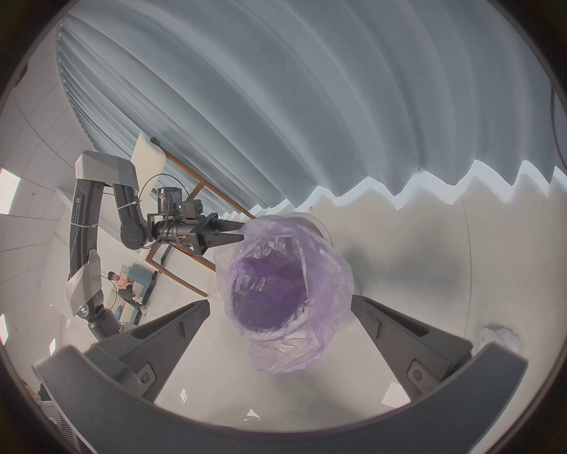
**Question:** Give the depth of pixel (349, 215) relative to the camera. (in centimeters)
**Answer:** Approx. 49.5 centimeters

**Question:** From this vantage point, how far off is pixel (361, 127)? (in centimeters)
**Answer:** Approx. 32.4 centimeters

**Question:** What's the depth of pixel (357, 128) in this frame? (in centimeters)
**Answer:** Approx. 34.6 centimeters

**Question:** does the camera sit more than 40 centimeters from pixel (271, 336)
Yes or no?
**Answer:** No

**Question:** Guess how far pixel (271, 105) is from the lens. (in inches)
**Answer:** Approx. 13.7 inches

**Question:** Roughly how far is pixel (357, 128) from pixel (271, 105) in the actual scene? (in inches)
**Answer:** Approx. 9.4 inches

